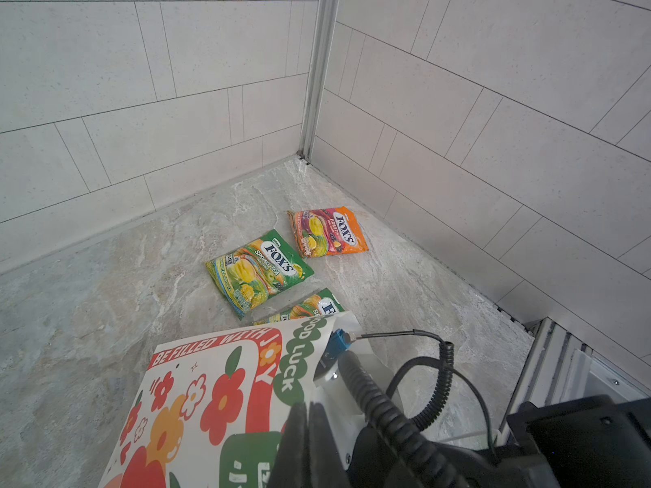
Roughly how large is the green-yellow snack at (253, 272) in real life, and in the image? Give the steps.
True span ≈ 16.3 cm
Opposite edges: (221, 291), (293, 249)
Span in the image = √((293 - 221)² + (291 - 249)²) = 83 px
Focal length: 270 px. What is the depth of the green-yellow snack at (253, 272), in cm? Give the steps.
Depth = focal length · true span / span in the image = 270 · 16.3 / 83 = 53.0 cm
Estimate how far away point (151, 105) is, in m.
0.49
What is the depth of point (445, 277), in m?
0.61
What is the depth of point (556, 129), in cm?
44.8
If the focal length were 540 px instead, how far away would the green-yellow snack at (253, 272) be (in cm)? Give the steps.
Depth = focal length · true span / span in the image = 540 · 16.3 / 83 = 106.0 cm
